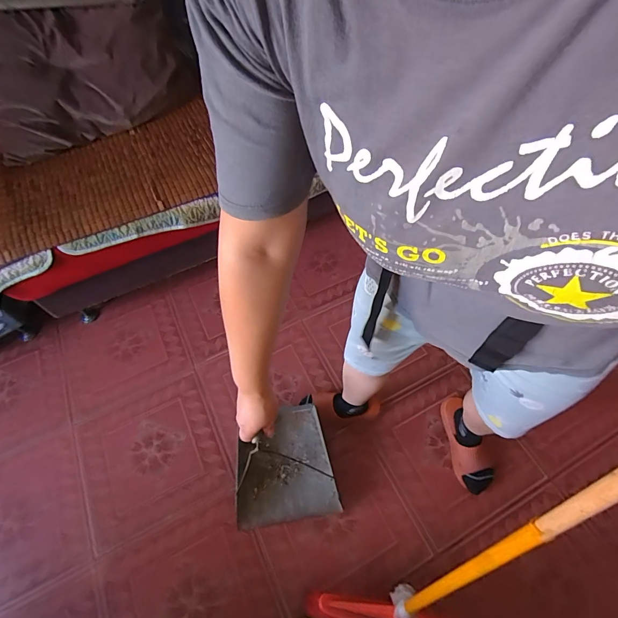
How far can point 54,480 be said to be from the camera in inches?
40.74

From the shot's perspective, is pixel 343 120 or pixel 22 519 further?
pixel 22 519

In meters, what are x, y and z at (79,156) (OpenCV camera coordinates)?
(-0.747, -0.499, 1.165)

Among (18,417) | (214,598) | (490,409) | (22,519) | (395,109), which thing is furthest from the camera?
(18,417)

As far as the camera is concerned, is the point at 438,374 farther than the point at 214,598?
Yes

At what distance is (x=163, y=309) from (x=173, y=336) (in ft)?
0.43

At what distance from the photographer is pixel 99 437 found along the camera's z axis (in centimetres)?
107.0

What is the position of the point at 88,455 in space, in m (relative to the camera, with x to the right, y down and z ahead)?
(-0.639, 0.426, 1.035)

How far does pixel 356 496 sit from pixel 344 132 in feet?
3.30

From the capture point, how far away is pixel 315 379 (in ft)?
3.73

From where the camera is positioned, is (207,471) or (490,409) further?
(207,471)

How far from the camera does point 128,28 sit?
1.08 m

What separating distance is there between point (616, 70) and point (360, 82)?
0.12 metres

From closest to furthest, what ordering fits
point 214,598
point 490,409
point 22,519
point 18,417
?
point 490,409
point 214,598
point 22,519
point 18,417

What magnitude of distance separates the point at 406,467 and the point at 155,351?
0.89m

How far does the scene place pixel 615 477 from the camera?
1.046ft

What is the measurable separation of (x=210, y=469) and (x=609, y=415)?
121.3cm

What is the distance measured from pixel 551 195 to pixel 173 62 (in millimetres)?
1382

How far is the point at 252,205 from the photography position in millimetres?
303

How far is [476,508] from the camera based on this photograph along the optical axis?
947mm

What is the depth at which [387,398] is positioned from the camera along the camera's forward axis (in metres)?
1.12

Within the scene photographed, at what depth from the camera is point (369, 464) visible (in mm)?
1029

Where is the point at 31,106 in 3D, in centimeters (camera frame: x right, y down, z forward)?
(-81.6, -59.7, 105.2)
